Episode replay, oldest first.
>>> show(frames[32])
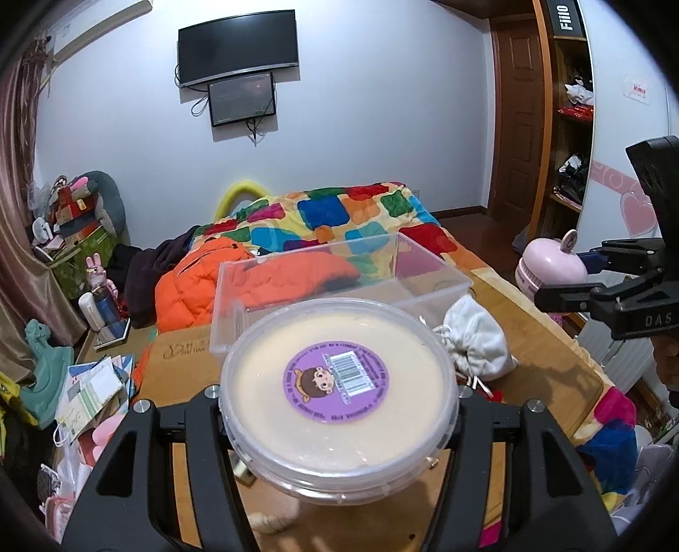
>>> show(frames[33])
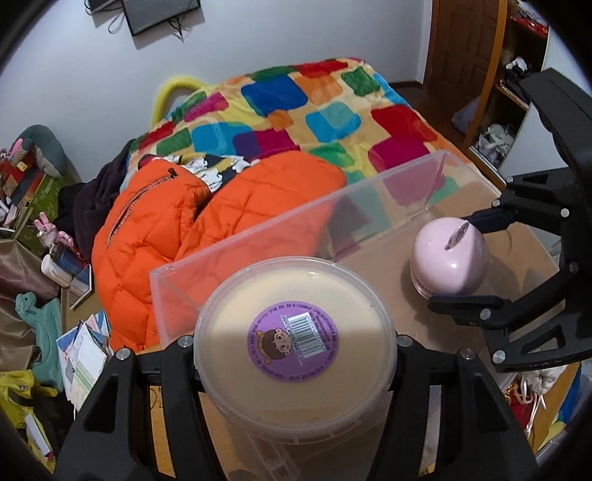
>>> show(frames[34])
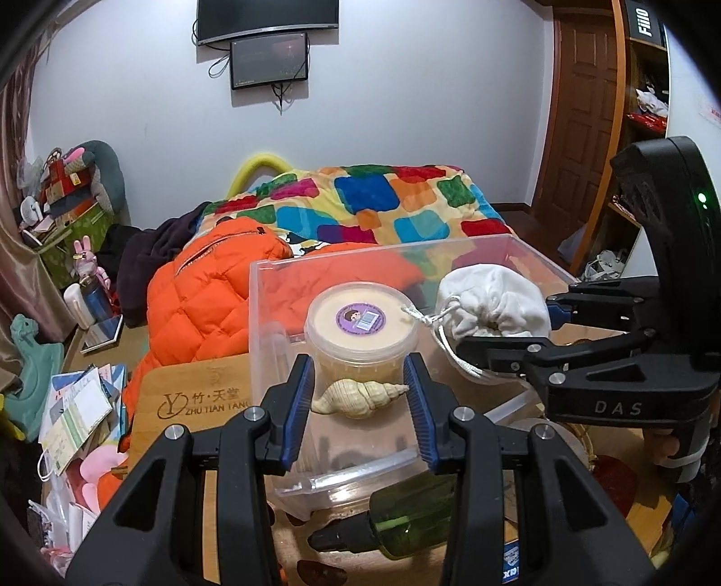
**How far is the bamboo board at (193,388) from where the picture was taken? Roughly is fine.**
About 186 mm.

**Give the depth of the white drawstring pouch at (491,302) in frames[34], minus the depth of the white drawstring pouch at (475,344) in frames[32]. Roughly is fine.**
-56 mm.

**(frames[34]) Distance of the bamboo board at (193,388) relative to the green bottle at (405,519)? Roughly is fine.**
About 184 mm.

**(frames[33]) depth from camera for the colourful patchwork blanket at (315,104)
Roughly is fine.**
About 536 mm.

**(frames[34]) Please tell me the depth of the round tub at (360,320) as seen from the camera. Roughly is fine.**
About 161 mm.

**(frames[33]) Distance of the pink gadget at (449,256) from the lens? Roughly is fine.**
About 126 mm.

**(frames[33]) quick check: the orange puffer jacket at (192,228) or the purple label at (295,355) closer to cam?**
The purple label.

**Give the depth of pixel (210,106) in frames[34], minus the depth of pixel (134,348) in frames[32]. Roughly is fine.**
424 mm.

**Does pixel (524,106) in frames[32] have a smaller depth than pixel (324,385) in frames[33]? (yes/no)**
No.

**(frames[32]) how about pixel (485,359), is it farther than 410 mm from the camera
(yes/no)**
No.

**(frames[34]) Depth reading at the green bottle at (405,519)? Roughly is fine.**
About 91 mm.

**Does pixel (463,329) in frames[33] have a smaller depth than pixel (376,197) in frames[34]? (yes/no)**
Yes.

